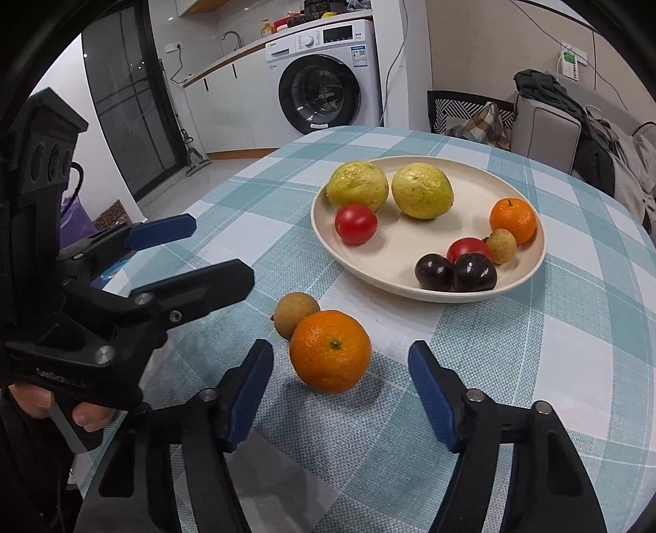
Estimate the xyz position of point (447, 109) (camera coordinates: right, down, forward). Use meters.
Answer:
(0.621, -1.021, 1.113)

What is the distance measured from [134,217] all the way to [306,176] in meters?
1.432

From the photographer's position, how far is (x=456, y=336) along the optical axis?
0.449 feet

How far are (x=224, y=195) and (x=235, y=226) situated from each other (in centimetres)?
9.9

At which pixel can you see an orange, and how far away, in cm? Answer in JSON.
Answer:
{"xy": [330, 351], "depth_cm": 10.7}

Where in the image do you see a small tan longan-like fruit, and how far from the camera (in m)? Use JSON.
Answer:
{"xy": [295, 314], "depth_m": 0.133}

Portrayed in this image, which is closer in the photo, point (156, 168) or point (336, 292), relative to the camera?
point (336, 292)

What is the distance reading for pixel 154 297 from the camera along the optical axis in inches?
2.73

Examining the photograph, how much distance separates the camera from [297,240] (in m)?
0.215

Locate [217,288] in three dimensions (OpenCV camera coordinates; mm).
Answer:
(-50, 2, 94)

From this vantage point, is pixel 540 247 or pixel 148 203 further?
pixel 148 203

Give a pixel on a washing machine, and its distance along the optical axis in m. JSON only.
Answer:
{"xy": [328, 82], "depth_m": 1.018}

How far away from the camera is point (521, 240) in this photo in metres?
0.157

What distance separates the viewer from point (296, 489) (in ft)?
0.303

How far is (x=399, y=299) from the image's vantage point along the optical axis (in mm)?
161

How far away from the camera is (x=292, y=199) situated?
265mm

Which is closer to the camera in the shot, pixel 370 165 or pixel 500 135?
pixel 370 165

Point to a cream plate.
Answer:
(410, 283)

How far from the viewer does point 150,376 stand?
0.141 m

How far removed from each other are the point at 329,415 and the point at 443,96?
1.599 metres

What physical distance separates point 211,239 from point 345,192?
0.151 m

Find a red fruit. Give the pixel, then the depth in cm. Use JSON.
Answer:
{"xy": [356, 224], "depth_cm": 17.6}
